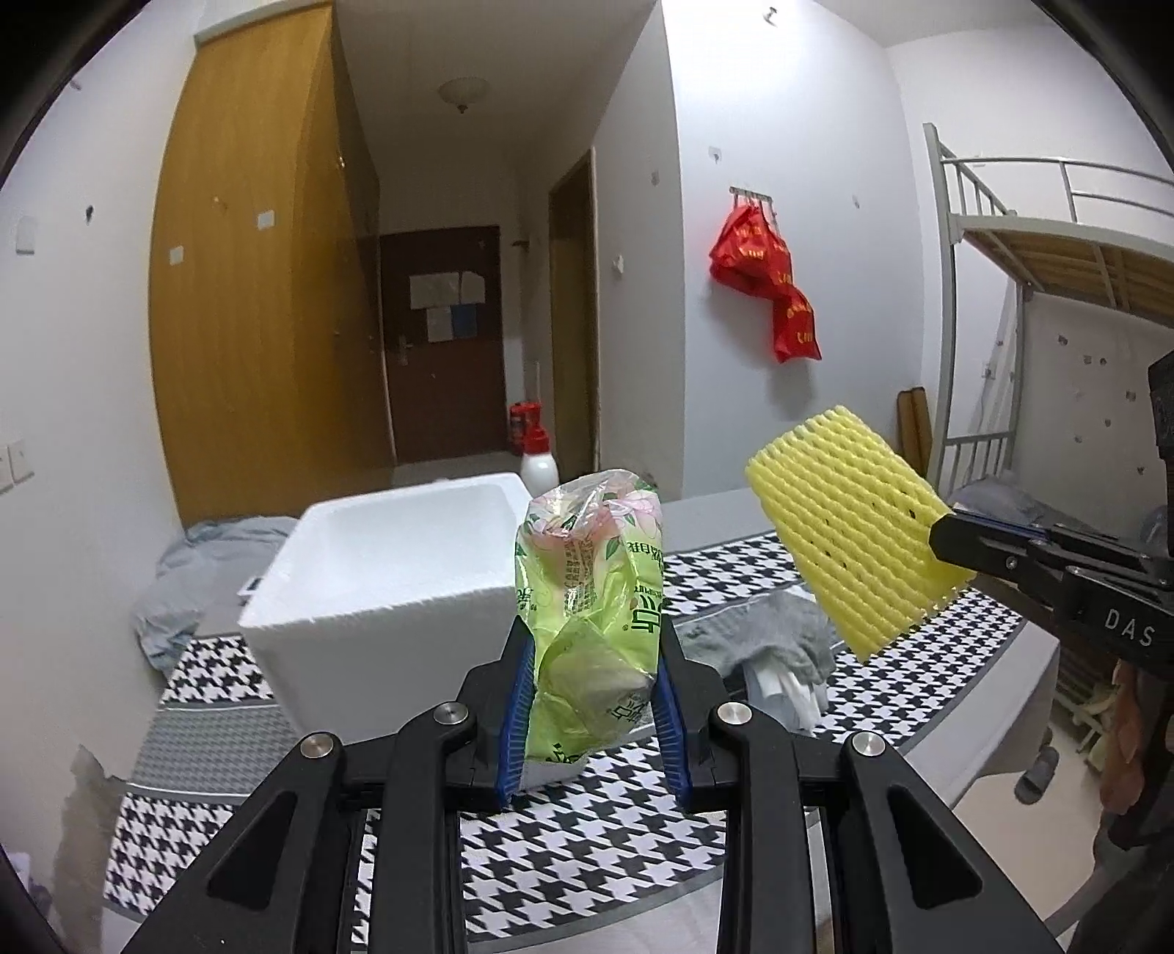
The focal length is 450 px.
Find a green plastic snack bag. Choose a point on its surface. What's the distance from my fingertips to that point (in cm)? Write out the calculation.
Where the fingertips would meet: pixel (589, 629), depth ~ 13.1 cm
Green plastic snack bag: pixel (588, 561), depth ~ 12.2 cm
Forward = object depth - fingertip depth = 12.2 - 13.1 = -0.9 cm
Right of the fingertips ~ 0.0 cm
Down from the fingertips ~ -2.1 cm
Distance = sqrt(forward**2 + right**2 + down**2) = sqrt((-0.9)**2 + 0.0**2 + (-2.1)**2) = 2.3 cm
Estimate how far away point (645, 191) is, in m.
1.436
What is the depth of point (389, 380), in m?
3.483
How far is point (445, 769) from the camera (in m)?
0.067
